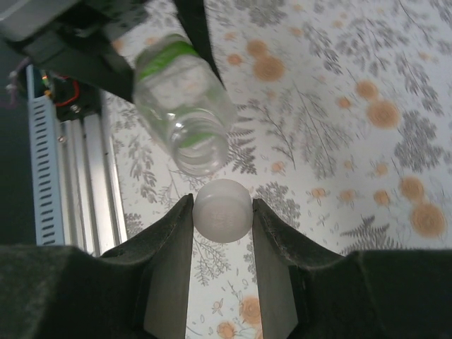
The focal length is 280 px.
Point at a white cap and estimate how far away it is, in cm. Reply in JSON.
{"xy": [223, 207], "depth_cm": 13.9}
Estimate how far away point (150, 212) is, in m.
0.377
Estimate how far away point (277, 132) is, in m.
0.388
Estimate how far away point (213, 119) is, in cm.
14.6
